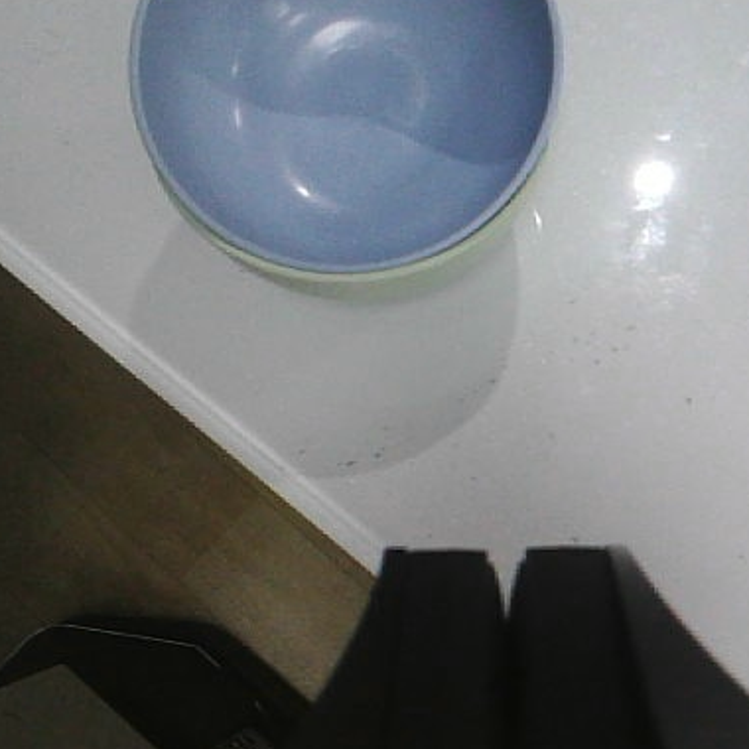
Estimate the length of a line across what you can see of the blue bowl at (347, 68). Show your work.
True size ≈ 13.2 cm
Opposite edges: (133, 93), (554, 93)
Size in pixels = 554 - 133 = 421 px
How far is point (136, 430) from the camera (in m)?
1.076
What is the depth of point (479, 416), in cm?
34.2
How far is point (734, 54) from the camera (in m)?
0.398
